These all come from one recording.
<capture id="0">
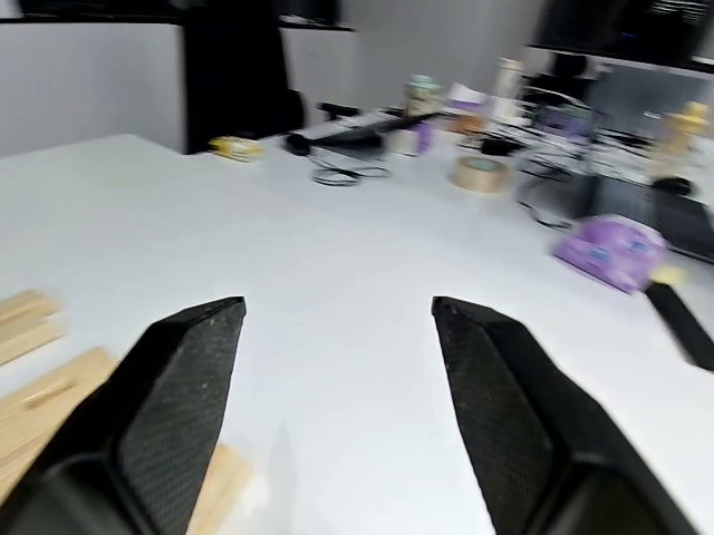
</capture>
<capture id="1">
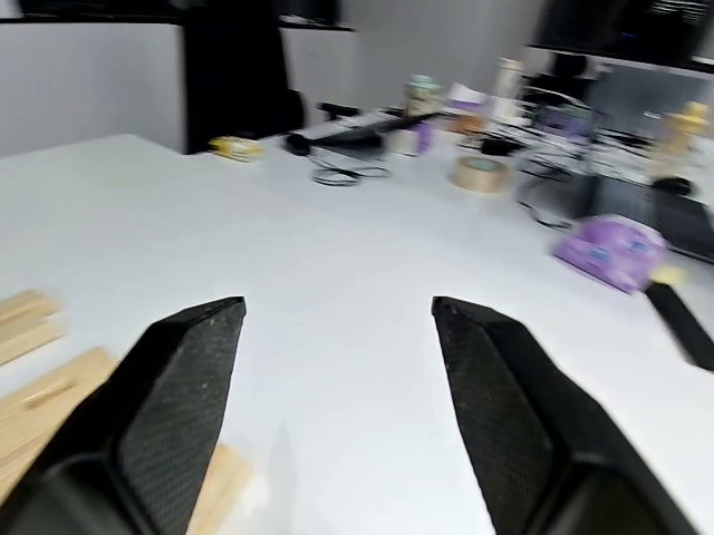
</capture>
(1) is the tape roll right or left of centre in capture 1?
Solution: Right.
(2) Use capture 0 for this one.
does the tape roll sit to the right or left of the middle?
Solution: Right.
